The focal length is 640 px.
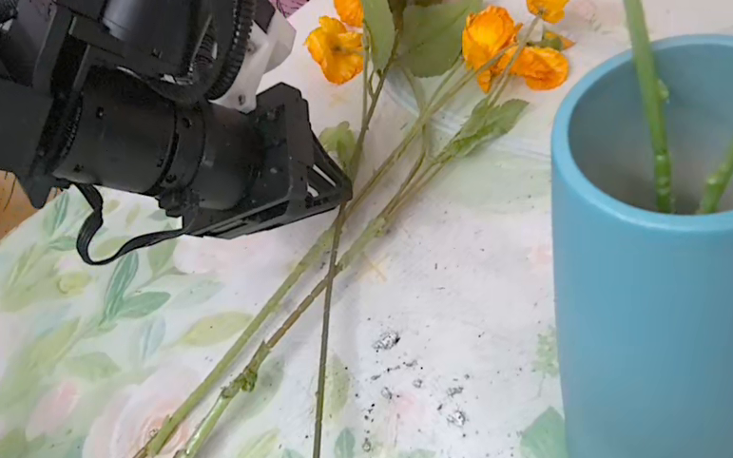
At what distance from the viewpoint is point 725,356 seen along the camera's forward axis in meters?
0.179

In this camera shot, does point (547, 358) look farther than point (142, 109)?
Yes

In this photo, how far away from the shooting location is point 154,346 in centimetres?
47.6

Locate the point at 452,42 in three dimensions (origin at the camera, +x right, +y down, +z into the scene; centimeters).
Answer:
(7.6, -15.0, 55.3)

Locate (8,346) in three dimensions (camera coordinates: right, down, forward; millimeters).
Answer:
(-283, 88, 528)

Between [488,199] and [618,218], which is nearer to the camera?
[618,218]

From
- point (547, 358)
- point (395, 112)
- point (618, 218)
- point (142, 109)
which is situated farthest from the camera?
point (395, 112)

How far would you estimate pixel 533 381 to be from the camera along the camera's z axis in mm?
365

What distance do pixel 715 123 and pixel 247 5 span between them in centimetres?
22.8

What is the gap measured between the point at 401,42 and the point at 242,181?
0.820ft

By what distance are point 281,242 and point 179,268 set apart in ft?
0.285

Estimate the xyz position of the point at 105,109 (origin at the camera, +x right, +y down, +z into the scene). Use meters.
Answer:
(-0.117, -0.050, 0.301)

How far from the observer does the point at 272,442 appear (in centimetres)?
39.8

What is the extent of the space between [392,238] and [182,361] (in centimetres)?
16.9

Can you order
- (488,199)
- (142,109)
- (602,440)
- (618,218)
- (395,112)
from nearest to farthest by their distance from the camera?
(618,218) → (602,440) → (142,109) → (488,199) → (395,112)

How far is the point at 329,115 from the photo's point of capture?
1.875 feet

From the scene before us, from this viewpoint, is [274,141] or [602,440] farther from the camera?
[274,141]

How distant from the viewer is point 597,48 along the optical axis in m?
0.514

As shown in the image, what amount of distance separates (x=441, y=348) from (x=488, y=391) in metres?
0.041

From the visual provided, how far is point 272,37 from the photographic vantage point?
0.418m

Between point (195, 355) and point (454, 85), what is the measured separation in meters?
0.285

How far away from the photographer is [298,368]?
0.425 metres

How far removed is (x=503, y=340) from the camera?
38.7 centimetres
